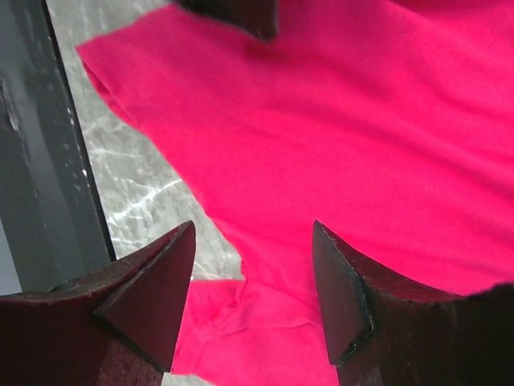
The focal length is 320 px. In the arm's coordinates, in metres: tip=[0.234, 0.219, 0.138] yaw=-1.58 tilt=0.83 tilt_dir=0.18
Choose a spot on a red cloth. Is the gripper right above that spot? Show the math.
Red cloth: at (366, 124)
Going straight down, the gripper lands at: (287, 204)
Error right in the image ≈ 0.063 m
Error up in the image ≈ 0.066 m
Image right, in the arm's axes = (cos(yaw), sin(yaw)) = (cos(-1.58), sin(-1.58)) = (-0.009, -1.000)
Image up, in the arm's axes = (-sin(yaw), cos(yaw)) = (1.000, -0.009)
Move = error right × image right + error up × image up = 0.063 × (-0.009, -1.000) + 0.066 × (1.000, -0.009) = (0.065, -0.064) m
Target = tip + move = (0.234, 0.219) + (0.065, -0.064) = (0.299, 0.155) m
Distance to move = √(0.065² + (-0.064)²) = 0.091 m
Lined up (within 0.02 m)? 0.091 ≥ 0.02, so no
